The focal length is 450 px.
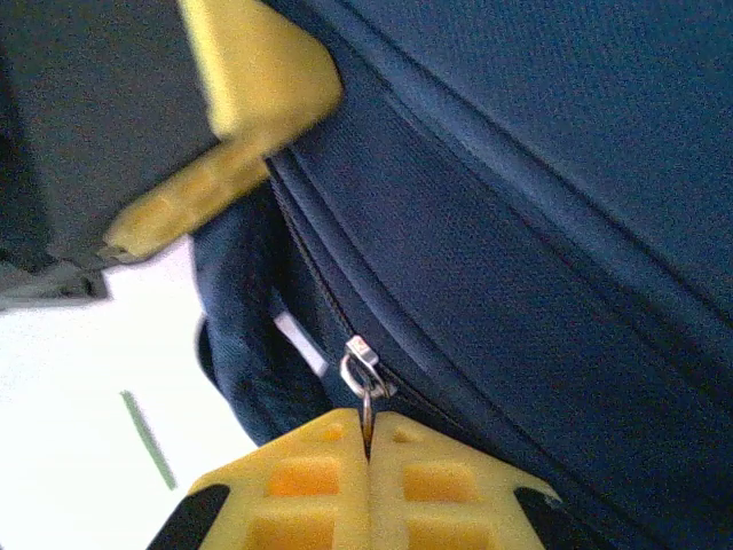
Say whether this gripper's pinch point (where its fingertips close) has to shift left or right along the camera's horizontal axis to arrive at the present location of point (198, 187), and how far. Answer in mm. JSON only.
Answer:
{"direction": "left", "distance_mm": 35}

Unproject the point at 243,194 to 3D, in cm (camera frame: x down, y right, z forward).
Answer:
(-2.0, -2.9, 10.9)

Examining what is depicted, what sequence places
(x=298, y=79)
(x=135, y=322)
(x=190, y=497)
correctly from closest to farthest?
1. (x=190, y=497)
2. (x=298, y=79)
3. (x=135, y=322)

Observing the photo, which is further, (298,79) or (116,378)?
(116,378)

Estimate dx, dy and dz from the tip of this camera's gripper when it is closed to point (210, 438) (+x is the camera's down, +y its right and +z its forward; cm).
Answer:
(3.6, -6.7, 9.6)

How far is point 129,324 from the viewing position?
0.207 meters

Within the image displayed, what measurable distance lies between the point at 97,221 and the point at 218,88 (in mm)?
32

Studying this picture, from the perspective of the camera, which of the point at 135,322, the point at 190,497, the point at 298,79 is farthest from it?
the point at 135,322

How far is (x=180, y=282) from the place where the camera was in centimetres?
19.4

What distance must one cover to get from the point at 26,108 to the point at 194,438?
0.154 metres

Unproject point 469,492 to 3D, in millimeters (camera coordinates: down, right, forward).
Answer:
(33, 16, 68)

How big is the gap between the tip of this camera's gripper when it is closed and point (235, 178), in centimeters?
6.2

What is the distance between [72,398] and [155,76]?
20.6 centimetres

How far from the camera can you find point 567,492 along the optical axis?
0.233ft

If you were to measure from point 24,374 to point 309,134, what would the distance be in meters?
0.241

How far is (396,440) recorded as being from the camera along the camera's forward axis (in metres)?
0.080

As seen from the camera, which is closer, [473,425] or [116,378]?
[473,425]

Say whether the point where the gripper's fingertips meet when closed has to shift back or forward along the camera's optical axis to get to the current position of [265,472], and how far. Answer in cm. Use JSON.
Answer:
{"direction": "back", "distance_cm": 2.6}

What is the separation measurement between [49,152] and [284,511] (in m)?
0.072

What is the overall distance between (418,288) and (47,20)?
8.1cm

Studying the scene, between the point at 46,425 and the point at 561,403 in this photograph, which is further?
the point at 46,425

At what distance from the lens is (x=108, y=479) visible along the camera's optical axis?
8.45 inches

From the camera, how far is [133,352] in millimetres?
207

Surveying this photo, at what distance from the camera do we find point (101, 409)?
0.216m

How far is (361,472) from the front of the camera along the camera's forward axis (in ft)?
0.220

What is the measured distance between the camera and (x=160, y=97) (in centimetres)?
8.0

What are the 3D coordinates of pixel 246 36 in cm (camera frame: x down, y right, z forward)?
(-4.4, -2.2, 8.2)
